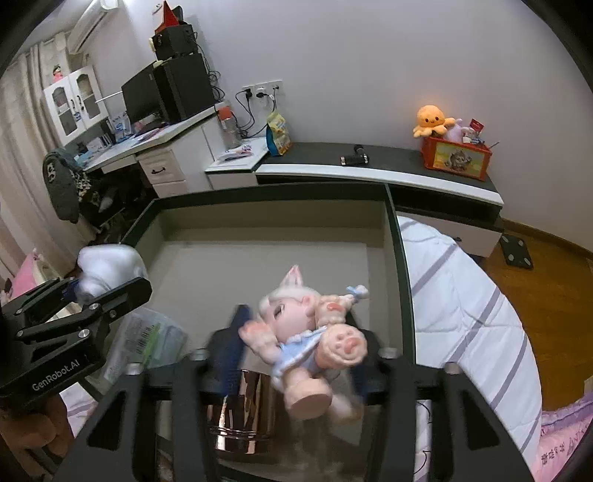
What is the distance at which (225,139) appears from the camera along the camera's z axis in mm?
1186

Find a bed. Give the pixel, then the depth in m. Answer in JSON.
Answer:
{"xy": [474, 296], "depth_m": 0.156}

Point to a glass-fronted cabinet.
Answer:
(75, 101)

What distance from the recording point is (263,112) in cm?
111.8

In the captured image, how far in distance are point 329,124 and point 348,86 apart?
246 millimetres

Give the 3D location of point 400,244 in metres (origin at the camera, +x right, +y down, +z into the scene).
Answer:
(0.075, -0.007, 0.145)

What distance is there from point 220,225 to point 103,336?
0.637ft

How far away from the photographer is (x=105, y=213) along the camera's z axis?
4.253 ft

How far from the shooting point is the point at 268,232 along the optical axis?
0.819 feet

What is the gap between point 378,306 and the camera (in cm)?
17.3

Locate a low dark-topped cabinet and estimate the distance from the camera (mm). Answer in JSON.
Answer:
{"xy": [389, 167], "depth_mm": 896}

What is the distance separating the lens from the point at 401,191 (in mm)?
838

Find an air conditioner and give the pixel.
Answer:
(92, 18)

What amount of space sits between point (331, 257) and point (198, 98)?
1.26 m

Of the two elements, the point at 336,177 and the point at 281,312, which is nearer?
the point at 281,312

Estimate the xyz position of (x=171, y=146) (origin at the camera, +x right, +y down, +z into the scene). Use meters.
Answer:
(-0.557, -0.500, 0.867)

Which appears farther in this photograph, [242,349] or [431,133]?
[431,133]

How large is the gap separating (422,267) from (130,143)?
1.62 m

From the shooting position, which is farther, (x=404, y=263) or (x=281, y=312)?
(x=404, y=263)

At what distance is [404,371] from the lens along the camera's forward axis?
6.5 centimetres

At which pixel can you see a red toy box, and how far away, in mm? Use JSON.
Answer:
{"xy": [457, 158], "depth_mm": 752}

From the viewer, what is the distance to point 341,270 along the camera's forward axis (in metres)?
0.20
